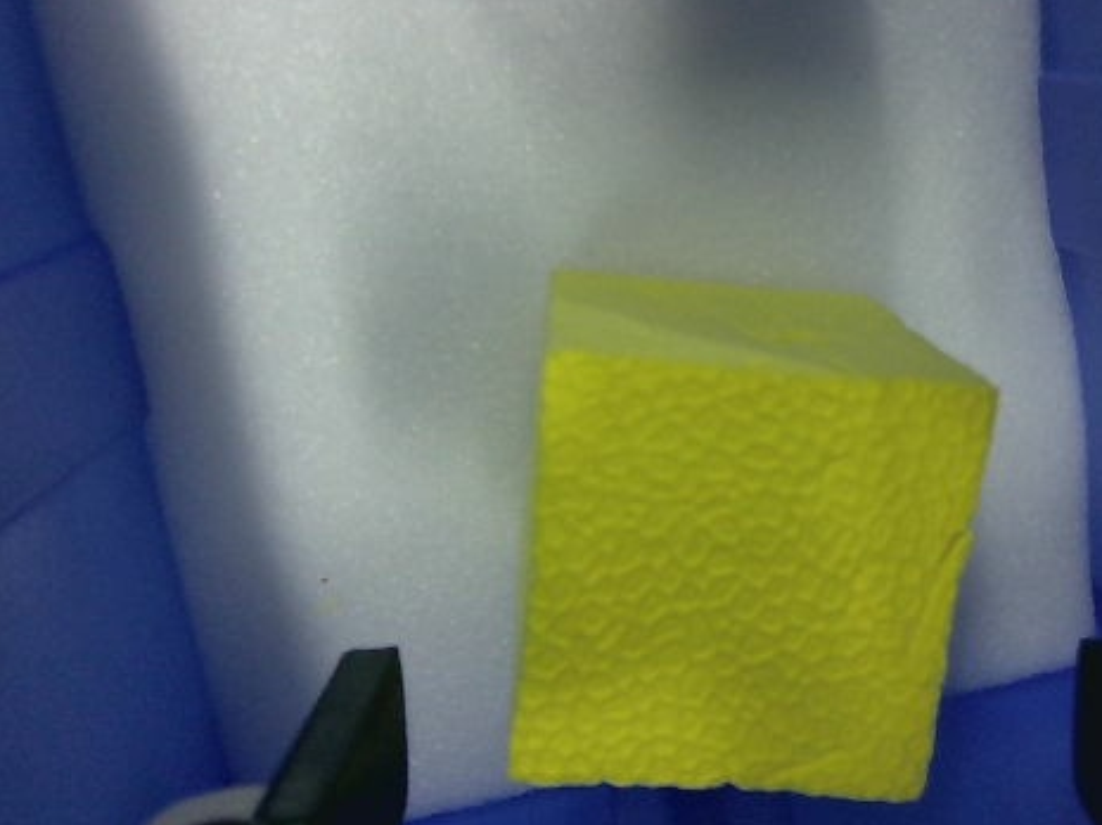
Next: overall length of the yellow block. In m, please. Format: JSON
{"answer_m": 0.082}

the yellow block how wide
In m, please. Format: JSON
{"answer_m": 0.058}

